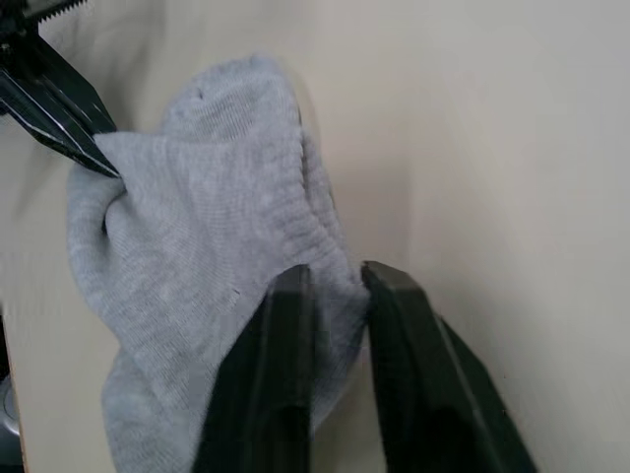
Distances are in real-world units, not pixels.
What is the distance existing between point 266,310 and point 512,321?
0.063 metres

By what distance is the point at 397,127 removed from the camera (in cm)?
12.6

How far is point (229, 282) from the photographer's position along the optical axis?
0.116 m

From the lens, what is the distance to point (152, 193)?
150mm

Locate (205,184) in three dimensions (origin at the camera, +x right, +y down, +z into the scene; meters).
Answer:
(-0.036, -0.017, 0.131)

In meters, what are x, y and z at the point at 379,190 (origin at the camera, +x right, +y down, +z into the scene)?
(0.021, -0.014, 0.120)

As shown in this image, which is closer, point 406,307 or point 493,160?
point 406,307

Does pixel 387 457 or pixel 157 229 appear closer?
pixel 387 457

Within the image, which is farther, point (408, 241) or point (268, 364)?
point (408, 241)

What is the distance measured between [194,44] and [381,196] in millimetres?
152

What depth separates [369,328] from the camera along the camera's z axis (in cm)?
8.7

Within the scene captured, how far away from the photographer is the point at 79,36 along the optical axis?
269 mm

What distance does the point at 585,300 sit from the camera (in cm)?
8.9

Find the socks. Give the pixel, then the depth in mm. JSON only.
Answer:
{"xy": [198, 226], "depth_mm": 132}

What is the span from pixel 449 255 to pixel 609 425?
50 millimetres

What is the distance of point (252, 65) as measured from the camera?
0.155 metres

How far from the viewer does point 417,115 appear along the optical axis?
12.5 cm

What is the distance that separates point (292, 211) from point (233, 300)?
0.033 m
